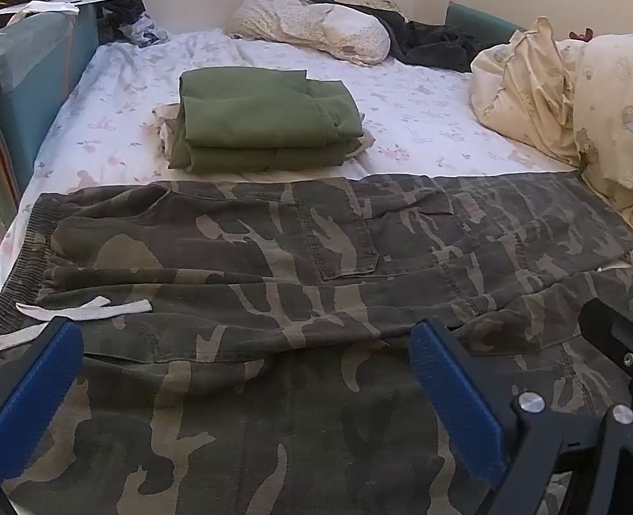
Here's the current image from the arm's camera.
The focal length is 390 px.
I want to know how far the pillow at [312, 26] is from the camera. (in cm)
112.2 centimetres
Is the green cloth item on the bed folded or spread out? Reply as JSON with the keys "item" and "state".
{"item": "green cloth item", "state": "folded"}
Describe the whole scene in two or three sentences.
A camouflage garment with a white drawstring is spread across a bed, with a green folded cloth item behind it. The bed has a pale floral sheet, and bunched fabric and pillow-like items lie around its far edges. Two blue-padded gripper fingers reach in from the bottom of the view.
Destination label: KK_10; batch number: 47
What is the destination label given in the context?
KK_10
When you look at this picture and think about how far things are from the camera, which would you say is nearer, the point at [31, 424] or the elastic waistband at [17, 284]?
The point at [31, 424]
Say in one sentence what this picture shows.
A gripper with blue pads is held over clothing laid out on a bed.
